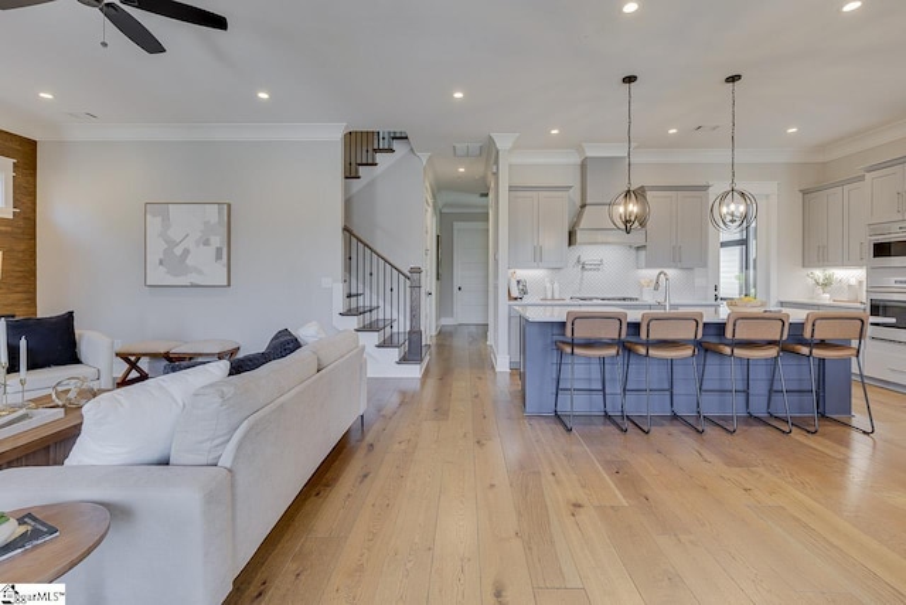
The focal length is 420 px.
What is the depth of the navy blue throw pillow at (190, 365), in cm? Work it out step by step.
Edge pixels: (162, 371), (213, 360)
Actual size ≈ 23.6 cm
Size in pixels = sqrt((213 - 162)^2 + (371 - 360)^2) = 52 px
Distance from the camera = focal length * actual size / size in pixels = 420 * 23.6 / 52 = 190.6 cm
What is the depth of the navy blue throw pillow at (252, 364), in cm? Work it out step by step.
Edge pixels: (229, 369), (270, 356)
Actual size ≈ 21.8 cm
Size in pixels = sqrt((270 - 229)^2 + (369 - 356)^2) = 43 px
Distance from the camera = focal length * actual size / size in pixels = 420 * 21.8 / 43 = 212.9 cm
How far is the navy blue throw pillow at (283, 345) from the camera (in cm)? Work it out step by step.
Edge pixels: (271, 358), (295, 335)
Actual size ≈ 20.3 cm
Size in pixels = sqrt((295 - 271)^2 + (358 - 335)^2) = 33 px
Distance from the camera = focal length * actual size / size in pixels = 420 * 20.3 / 33 = 258.4 cm
